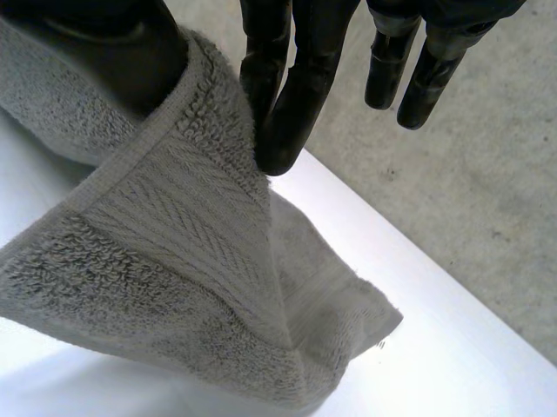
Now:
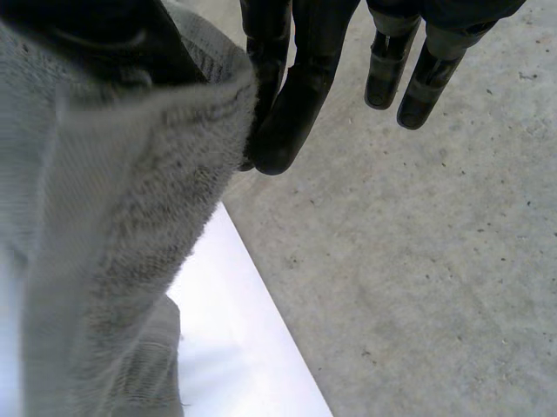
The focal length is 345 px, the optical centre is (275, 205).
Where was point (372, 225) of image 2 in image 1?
[467, 108]
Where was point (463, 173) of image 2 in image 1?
out of view
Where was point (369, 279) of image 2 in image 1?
[479, 163]
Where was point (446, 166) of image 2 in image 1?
[539, 13]
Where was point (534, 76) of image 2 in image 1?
out of view
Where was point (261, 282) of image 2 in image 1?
[365, 203]
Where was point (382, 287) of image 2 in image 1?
[496, 166]
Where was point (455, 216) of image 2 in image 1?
out of view
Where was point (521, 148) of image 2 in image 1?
out of view
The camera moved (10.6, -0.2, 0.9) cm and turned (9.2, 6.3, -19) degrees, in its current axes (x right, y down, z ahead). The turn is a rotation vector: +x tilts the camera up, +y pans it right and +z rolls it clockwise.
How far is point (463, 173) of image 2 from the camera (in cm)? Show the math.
Same point in image 1: out of view, so can't triangulate
Estimated depth ≈ 55.5 cm
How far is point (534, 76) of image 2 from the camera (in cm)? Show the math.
Same point in image 1: out of view, so can't triangulate
Estimated depth ≈ 53.2 cm
